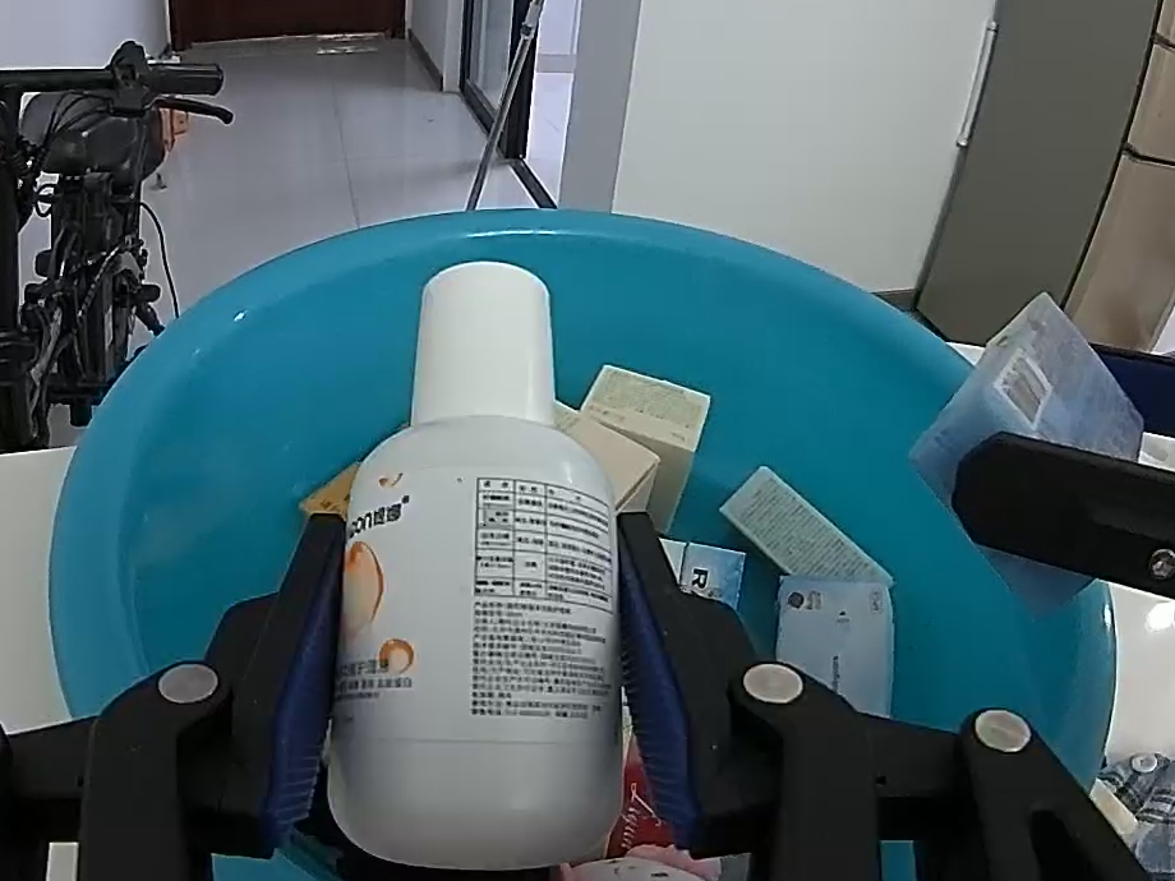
The real width of the white bottle near (477, 710) is roughly 3.5 cm.
The blue basin near (277, 382) and the white bottle near (477, 710) sit about 23.9 cm from each other.
The black bicycle near (58, 128) lies at roughly 63.1 cm from the camera.
